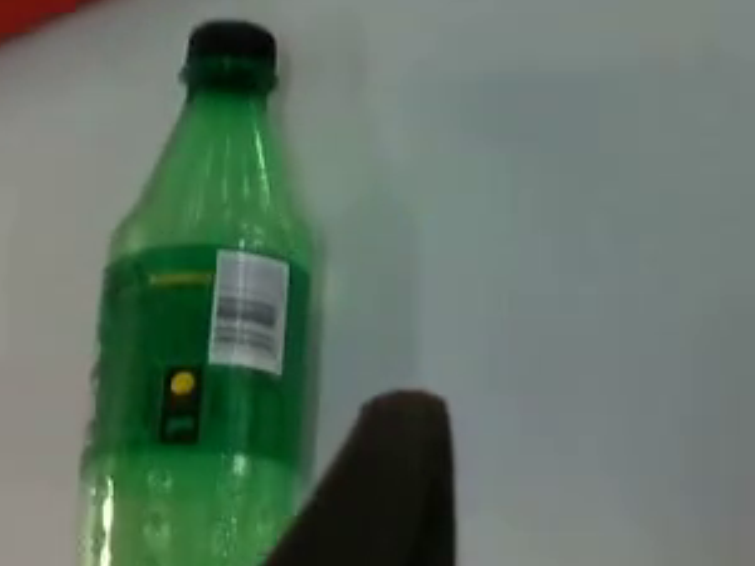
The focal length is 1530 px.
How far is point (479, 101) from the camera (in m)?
0.520
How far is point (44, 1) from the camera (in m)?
0.552
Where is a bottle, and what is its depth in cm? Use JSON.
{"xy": [192, 459], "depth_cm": 41.4}
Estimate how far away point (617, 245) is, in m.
0.490
